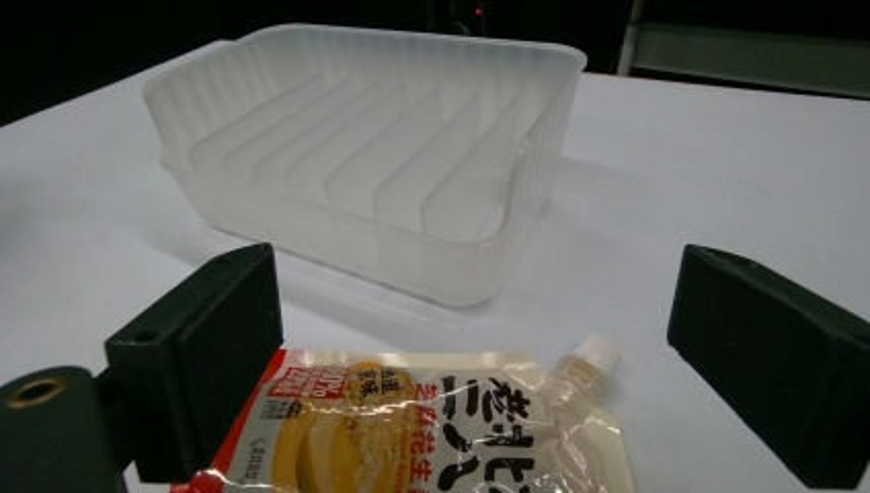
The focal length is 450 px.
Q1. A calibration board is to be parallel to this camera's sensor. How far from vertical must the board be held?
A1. 41 deg

